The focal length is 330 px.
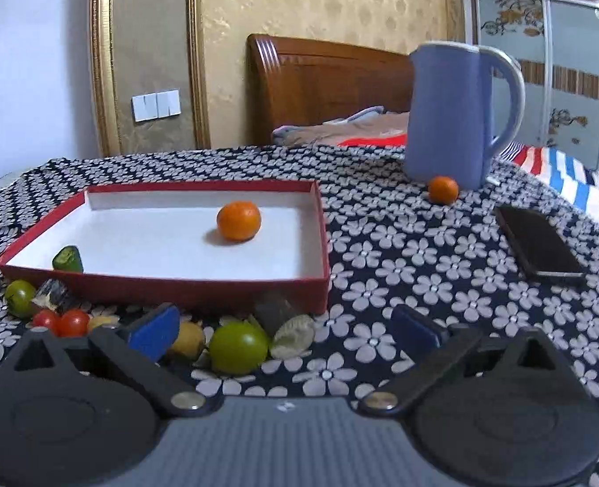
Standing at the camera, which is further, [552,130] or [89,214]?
[552,130]

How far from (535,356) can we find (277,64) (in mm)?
1377

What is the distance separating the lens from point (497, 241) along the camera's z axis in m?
0.32

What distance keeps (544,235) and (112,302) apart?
0.46 metres

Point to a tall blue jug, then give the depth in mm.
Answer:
(458, 115), 432 mm

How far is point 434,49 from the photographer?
41.1 cm

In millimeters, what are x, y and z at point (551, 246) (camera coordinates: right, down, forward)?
(283, 8, 290)

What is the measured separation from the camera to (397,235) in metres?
0.33

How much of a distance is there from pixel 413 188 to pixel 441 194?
2.42 inches

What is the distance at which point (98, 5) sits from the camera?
69.4 cm

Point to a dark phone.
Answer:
(535, 243)

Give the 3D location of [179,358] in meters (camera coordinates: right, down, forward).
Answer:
(-0.075, 0.073, 0.189)

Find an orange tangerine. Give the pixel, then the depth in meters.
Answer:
(238, 221), 0.312 meters

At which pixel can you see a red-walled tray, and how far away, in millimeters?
(189, 285), 221 millimeters

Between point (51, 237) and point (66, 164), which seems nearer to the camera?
point (51, 237)

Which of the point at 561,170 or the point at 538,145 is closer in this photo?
the point at 561,170

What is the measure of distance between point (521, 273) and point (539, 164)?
5.504ft

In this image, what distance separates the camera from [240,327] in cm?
18.9

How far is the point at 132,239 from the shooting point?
33.2 centimetres

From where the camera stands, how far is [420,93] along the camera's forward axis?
47.2 centimetres

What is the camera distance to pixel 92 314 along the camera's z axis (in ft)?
0.76
